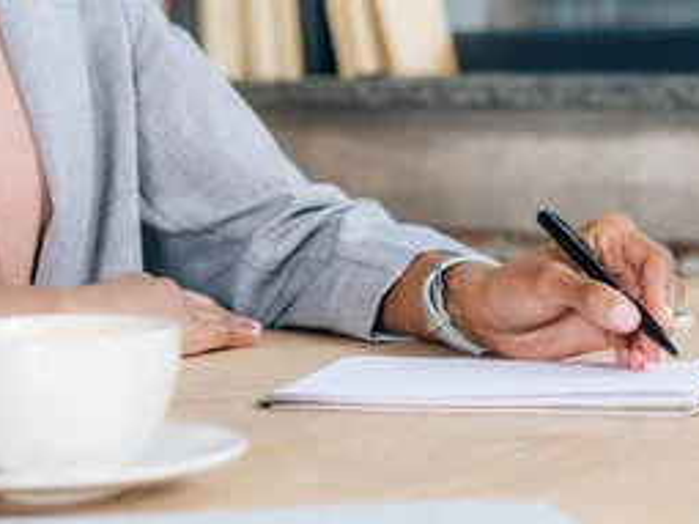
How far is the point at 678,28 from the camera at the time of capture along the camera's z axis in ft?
8.28

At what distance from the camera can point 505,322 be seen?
4.19 ft

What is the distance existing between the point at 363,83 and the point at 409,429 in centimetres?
163

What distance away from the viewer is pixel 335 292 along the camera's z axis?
1.48 m

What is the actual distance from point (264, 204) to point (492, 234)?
97 centimetres

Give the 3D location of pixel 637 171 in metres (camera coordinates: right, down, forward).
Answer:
(0.35, -0.11, 2.43)

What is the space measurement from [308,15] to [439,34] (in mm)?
236

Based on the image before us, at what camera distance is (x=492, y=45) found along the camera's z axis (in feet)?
8.75

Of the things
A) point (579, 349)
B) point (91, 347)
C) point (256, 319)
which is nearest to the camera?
point (91, 347)

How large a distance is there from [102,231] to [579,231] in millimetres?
476

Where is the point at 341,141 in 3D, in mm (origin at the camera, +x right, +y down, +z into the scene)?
(-11, -160, 2700)

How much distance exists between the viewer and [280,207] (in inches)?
63.9

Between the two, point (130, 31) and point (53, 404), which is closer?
point (53, 404)

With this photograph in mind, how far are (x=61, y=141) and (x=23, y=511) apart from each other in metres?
0.77

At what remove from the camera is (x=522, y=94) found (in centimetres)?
248

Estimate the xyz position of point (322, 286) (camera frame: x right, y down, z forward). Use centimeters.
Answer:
(-2, 2, 150)

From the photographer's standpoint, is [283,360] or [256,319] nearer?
[283,360]

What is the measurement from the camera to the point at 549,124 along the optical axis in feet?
8.20

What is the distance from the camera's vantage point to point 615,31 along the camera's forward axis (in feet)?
8.45

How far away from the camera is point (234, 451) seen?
2.72ft

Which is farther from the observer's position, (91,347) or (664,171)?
(664,171)

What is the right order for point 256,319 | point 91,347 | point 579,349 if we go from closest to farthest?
point 91,347 < point 579,349 < point 256,319

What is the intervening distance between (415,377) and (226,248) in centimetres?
53
